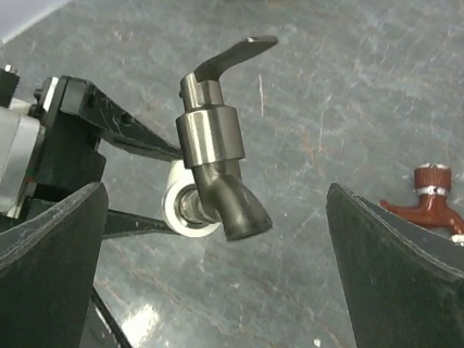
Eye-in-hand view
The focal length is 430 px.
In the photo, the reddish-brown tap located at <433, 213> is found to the right of the gripper.
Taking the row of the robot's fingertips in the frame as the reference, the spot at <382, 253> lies below it.
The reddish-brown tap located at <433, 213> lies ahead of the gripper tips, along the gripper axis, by 6 inches.
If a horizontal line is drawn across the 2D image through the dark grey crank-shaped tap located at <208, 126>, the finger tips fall below it.
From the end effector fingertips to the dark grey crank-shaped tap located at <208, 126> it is 2 inches.
